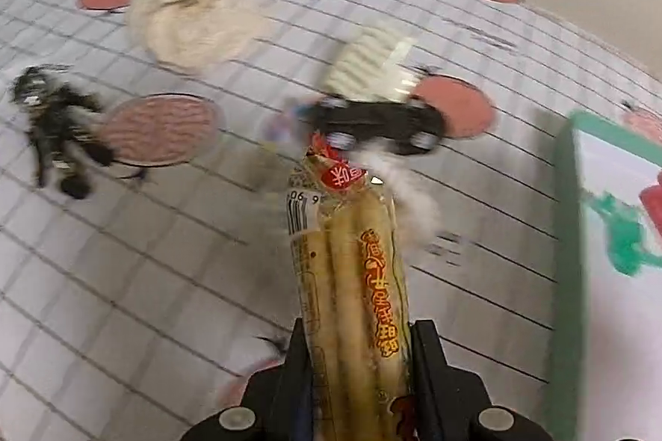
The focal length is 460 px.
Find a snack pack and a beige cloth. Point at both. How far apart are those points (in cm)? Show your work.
Snack pack: at (338, 210), depth ≈ 10.9 cm
Beige cloth: at (189, 21), depth ≈ 26.2 cm
Gap across the image ≈ 16.2 cm
Depth gap = 26.2 − 10.9 = 15.3 cm
Distance = √(gap across the image² + depth gap²) = √(16.2² + 15.3²) = 22.3 cm
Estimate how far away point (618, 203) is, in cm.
27.5
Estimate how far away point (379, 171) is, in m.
0.208
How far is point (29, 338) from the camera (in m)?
0.171
